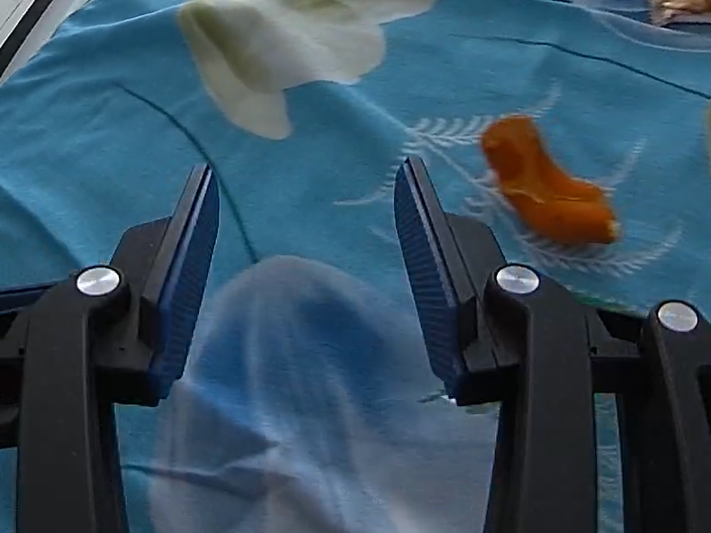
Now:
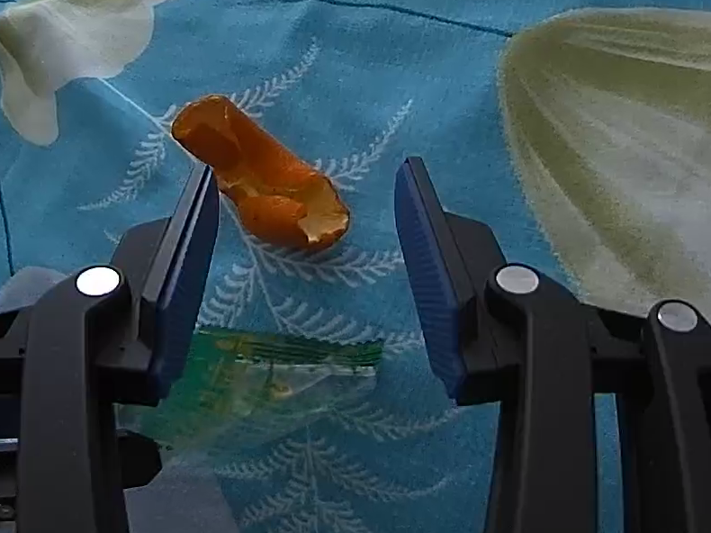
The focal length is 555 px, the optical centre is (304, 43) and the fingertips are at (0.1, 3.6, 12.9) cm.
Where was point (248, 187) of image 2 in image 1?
[534, 195]
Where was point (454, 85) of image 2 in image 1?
[675, 131]
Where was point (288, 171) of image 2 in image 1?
[571, 184]
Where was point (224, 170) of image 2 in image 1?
[507, 179]
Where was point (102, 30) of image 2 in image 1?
[326, 37]
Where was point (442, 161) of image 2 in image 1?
[671, 186]
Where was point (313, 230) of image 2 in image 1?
[605, 228]
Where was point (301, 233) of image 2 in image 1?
[609, 232]
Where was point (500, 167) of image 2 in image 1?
[710, 193]
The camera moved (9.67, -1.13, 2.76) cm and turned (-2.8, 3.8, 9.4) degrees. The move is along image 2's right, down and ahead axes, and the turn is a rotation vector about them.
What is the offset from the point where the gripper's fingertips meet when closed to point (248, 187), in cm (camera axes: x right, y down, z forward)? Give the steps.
Match in image 1: (534, 195)
Lens distortion: too large to triangulate
Depth ≈ 16.6 cm
Right of the camera = (x - centre x) * depth / focal length = (248 - 304) * 16.6 / 555 = -1.7 cm
Down from the camera = (y - centre y) * depth / focal length = (187 - 43) * 16.6 / 555 = 4.3 cm
Offset = (right, down, depth) - fingertips = (-1.7, 4.3, 16.6) - (0.1, 3.6, 12.9) = (-1.8, 0.7, 3.7) cm
Between the fingers? no
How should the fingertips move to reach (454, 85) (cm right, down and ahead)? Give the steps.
Match in image 1: (675, 131)
Lens distortion: too large to triangulate
Depth ≈ 17.6 cm
Right of the camera ≈ 4.9 cm
Down from the camera ≈ 1.4 cm
Offset = (right, down, depth) - fingertips = (4.9, 1.4, 17.6) - (0.1, 3.6, 12.9) = (4.8, -2.2, 4.7) cm
Between the fingers? no
